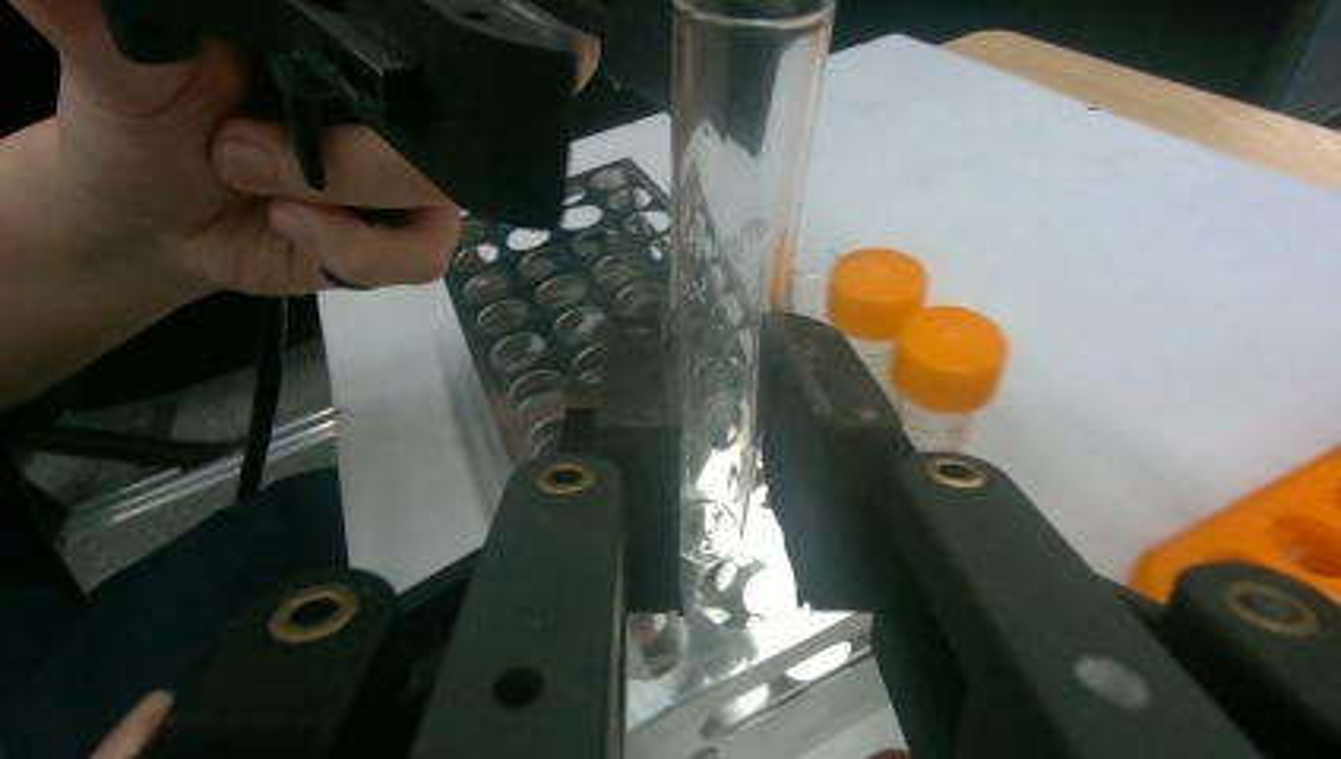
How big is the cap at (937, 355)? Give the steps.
Physical size: about 1.9 cm
Edge pixels: (899, 346), (1001, 372)
Size in pixels = sqrt((1001 - 899)^2 + (372 - 346)^2) = 105 px
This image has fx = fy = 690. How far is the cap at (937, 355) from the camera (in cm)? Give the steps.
Distance from the camera = focal length * physical size / size in pixels = 690 * 1.9 / 105 = 12.5 cm
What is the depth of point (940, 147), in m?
0.433
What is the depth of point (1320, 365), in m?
0.271
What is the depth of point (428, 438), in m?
0.317
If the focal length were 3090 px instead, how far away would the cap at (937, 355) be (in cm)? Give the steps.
Distance from the camera = focal length * physical size / size in pixels = 3090 * 1.9 / 105 = 55.9 cm
